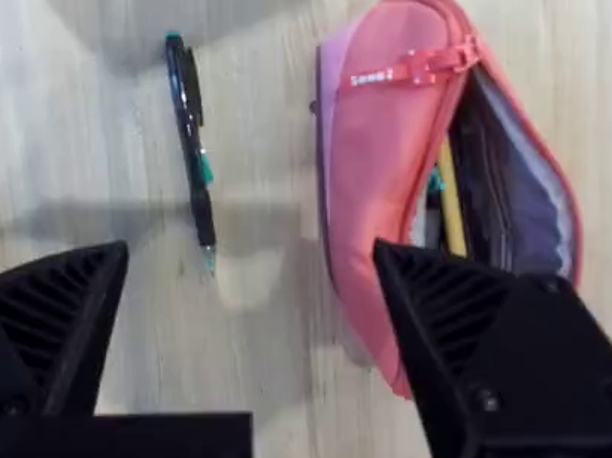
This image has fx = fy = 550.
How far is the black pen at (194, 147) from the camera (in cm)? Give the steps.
Actual size ≈ 14.3 cm
Edge pixels: (176, 33), (214, 264)
Size in the image = sqrt((214 - 176)^2 + (264 - 33)^2) = 234 px
Distance = focal length * actual size / size in the image = 550 * 14.3 / 234 = 33.6 cm
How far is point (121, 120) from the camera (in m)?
0.330
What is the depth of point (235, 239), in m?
0.348
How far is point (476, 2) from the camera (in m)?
0.367
